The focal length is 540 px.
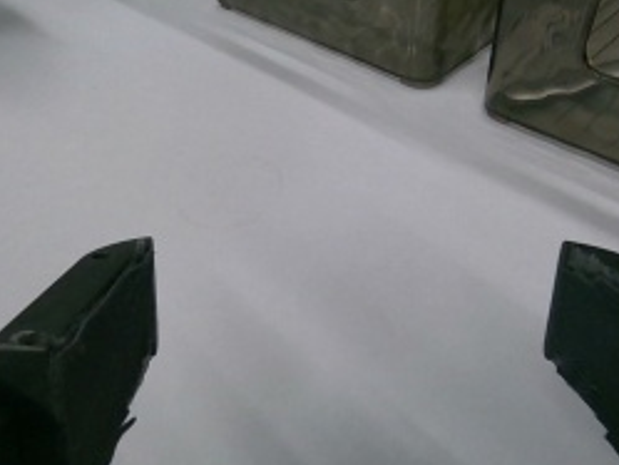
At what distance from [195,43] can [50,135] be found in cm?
8.7

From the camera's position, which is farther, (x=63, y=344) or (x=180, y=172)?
(x=180, y=172)

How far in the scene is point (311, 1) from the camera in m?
0.24

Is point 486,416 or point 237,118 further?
point 237,118

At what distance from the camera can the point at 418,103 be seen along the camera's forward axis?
8.66 inches

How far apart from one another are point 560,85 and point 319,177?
0.287 ft

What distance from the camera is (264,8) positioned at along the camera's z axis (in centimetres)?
27.2

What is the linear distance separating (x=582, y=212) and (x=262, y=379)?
11.2cm

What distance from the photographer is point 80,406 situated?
0.07 m

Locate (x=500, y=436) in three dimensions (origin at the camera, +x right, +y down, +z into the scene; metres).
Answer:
(0.045, 0.048, 0.127)

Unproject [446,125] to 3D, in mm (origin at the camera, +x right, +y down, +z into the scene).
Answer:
(52, -41, 208)

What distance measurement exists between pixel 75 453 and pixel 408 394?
3.55 inches

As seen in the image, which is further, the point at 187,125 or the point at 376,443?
the point at 187,125

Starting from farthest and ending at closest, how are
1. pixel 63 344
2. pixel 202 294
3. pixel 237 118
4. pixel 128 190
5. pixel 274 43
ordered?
pixel 274 43, pixel 237 118, pixel 128 190, pixel 202 294, pixel 63 344

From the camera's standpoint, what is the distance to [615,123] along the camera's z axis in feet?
0.58

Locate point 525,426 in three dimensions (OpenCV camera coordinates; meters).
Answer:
(0.051, 0.046, 0.128)

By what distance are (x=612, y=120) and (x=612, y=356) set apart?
123mm

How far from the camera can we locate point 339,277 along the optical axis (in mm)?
165

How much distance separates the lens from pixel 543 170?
0.610ft

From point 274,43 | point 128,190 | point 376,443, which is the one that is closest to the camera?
point 376,443

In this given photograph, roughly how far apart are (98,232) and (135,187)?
0.02m

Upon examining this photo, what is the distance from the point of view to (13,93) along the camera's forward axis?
10.24 inches

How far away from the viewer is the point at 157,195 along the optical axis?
0.650ft
